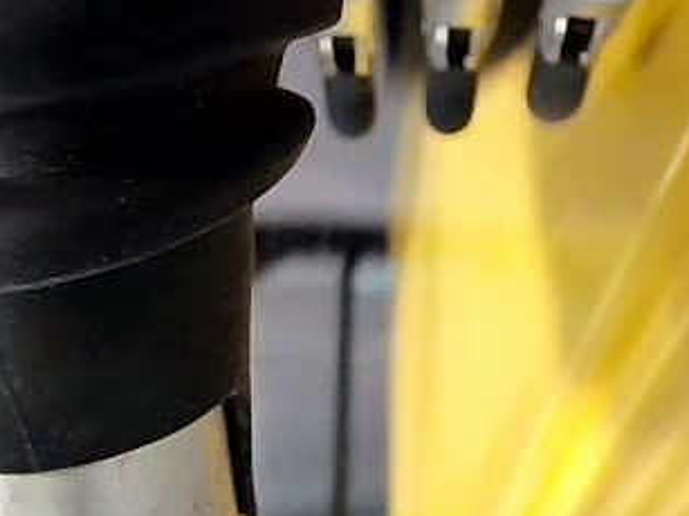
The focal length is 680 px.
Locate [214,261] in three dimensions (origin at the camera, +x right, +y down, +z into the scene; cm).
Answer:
(-1.4, 0.0, 7.3)

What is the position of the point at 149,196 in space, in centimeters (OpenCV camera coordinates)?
(-1.7, -0.5, 5.9)

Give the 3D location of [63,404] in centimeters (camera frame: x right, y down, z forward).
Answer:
(-3.0, 1.5, 7.4)

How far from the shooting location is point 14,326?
0.068 m

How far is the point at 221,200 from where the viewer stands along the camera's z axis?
0.064m

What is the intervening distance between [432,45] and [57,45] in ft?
0.386

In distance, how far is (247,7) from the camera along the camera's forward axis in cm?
5.8

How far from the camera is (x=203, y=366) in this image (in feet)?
0.256

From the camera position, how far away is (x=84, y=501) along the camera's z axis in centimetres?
8.0

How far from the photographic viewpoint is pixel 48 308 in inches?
2.67

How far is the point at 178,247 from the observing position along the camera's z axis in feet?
0.221

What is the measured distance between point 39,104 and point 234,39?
1.7 cm

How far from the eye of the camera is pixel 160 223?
0.060m

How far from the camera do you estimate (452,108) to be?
167mm
